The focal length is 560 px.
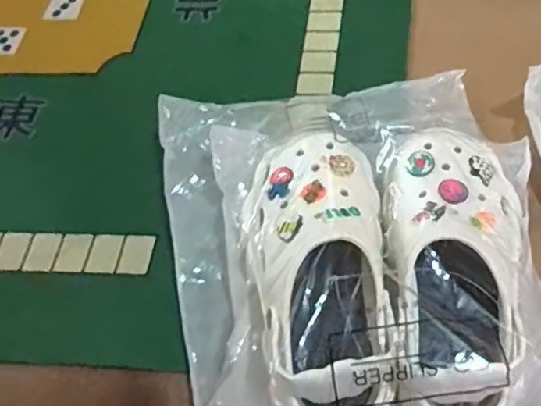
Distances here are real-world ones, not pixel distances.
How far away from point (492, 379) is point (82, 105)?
53.1cm

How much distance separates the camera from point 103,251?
570 millimetres

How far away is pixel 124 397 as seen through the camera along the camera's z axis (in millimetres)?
505

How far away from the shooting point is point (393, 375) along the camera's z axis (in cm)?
36.0

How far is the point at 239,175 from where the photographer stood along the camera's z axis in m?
0.50

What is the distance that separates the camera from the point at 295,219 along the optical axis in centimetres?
44.1

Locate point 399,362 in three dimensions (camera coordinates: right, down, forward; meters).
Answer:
(0.087, 0.107, 0.360)

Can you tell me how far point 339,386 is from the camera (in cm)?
37.0

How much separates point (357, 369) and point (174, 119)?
311 mm

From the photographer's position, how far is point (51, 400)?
1.691 feet

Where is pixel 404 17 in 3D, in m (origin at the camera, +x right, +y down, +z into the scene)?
(0.161, -0.218, 0.643)

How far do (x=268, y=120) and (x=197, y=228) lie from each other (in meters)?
0.13

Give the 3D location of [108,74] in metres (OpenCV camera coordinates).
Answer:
(-0.171, -0.143, 0.690)

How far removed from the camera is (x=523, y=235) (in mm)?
432

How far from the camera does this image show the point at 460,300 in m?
0.38
